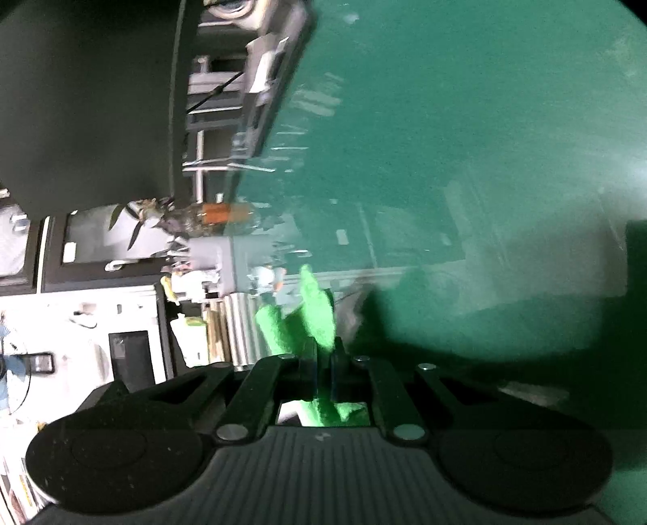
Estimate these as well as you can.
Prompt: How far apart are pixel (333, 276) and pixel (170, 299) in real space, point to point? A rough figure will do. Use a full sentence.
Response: Taking depth into account, pixel (333, 276) and pixel (170, 299) are 67 cm apart.

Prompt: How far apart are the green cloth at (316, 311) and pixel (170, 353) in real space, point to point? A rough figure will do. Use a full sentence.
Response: Taking depth into account, the green cloth at (316, 311) and pixel (170, 353) are 108 cm apart.

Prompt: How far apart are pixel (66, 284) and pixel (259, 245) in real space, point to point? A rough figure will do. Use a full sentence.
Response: Taking depth into account, pixel (66, 284) and pixel (259, 245) are 119 cm apart.

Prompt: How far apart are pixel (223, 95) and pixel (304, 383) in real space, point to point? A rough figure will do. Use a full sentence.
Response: Taking depth into account, pixel (223, 95) and pixel (304, 383) are 158 cm apart.

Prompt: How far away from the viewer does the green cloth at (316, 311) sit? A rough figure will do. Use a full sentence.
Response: From the look of it, the green cloth at (316, 311) is 15 cm from the camera.

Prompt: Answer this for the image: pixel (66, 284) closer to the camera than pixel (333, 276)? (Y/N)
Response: N

